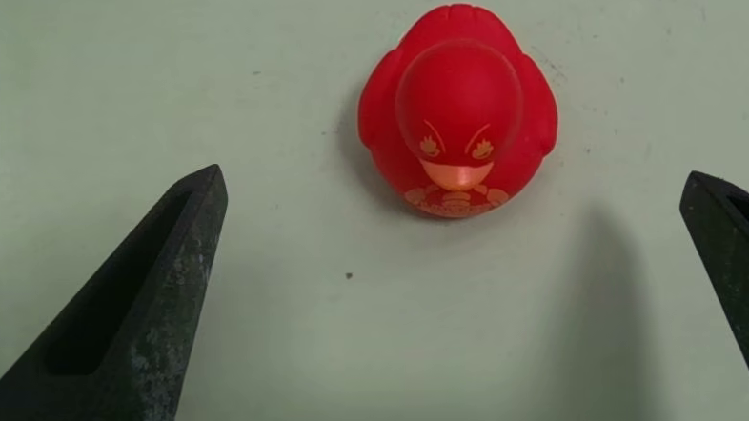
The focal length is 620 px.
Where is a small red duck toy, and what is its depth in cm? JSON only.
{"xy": [457, 108], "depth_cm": 11.7}
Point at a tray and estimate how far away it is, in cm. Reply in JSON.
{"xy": [470, 374], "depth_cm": 13.7}
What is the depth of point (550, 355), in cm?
13.7
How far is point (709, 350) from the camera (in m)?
0.14
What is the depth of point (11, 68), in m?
0.18
